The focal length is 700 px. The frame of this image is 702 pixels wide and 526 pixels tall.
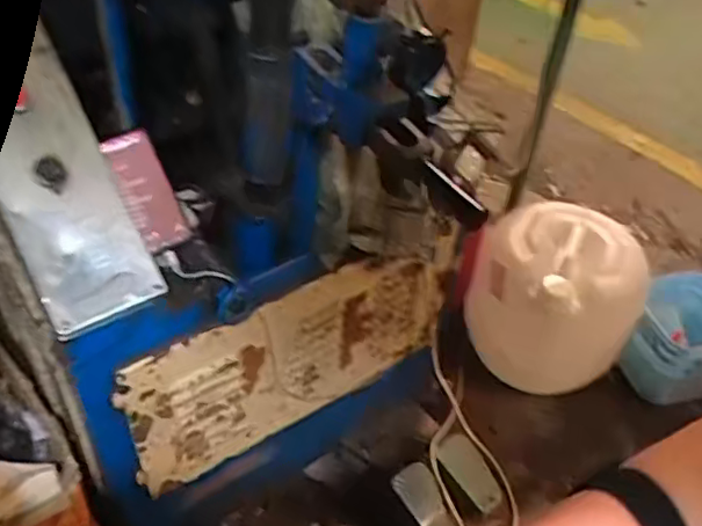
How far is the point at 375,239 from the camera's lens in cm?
96.5

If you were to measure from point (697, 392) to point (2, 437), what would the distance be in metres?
1.45

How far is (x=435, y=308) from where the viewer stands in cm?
120.9

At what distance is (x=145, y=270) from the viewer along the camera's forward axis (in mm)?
807

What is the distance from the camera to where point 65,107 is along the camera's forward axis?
2.608 ft

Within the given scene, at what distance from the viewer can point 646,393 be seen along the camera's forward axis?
1.61m

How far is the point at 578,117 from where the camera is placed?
2.22 meters

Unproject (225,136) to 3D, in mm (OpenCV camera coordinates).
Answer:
(-191, -193, 1072)

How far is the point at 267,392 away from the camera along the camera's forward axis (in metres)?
1.04

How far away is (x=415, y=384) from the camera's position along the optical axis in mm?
1389

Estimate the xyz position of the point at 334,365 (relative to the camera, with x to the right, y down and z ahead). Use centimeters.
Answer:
(-2.6, 16.2, 111.0)

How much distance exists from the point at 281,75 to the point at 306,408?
55.5cm

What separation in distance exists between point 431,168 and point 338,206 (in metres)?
0.28

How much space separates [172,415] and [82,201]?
1.013 feet

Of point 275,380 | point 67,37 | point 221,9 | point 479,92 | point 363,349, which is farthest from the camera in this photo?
point 479,92

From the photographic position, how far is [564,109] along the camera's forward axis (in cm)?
219.2

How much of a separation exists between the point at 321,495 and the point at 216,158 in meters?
0.67

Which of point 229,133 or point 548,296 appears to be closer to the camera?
point 229,133

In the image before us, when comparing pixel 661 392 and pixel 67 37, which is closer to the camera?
pixel 67 37

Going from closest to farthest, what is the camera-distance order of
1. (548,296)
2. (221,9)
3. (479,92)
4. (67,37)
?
(67,37)
(221,9)
(548,296)
(479,92)

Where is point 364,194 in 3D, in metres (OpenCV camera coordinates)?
(0.018, -0.090, 0.918)

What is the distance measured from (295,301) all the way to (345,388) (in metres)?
0.27

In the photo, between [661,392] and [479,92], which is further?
[479,92]
